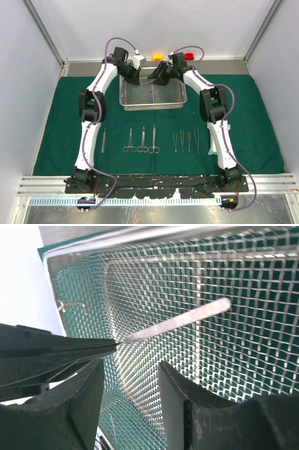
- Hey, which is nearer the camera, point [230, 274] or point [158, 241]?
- That's point [230, 274].
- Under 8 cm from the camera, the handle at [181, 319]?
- no
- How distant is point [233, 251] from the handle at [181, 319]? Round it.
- Somewhere around 6 cm.
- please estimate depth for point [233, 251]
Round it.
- The depth is 12 cm.
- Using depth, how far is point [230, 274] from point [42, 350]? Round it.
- My estimate is 16 cm.
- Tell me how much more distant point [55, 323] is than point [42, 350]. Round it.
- I'd say 49 cm.
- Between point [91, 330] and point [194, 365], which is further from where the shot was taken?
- Point [91, 330] lies farther out.
